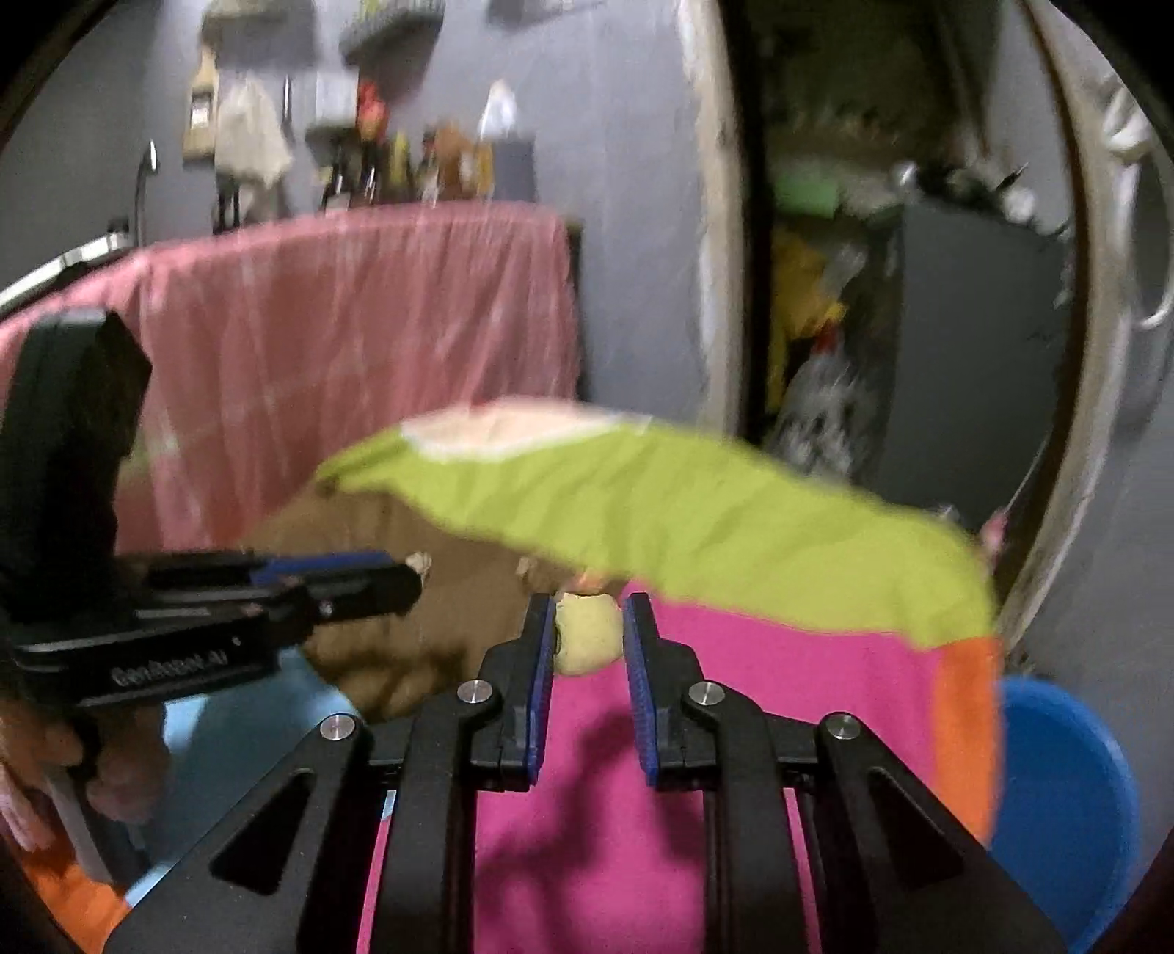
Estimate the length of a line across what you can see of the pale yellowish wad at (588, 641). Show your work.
Actual size ≈ 2.2 cm
Endpoints: (588, 594), (588, 674)
Apparent size = 674 − 594 = 80 px
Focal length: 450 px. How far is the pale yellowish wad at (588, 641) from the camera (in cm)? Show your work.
Depth = focal length × actual size / apparent size = 450 × 2.2 / 80 = 12.4 cm
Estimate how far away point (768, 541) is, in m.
0.247
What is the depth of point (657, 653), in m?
0.092
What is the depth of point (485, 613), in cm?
22.1
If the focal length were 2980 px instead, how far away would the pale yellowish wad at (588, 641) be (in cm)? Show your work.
Depth = focal length × actual size / apparent size = 2980 × 2.2 / 80 = 82.0 cm
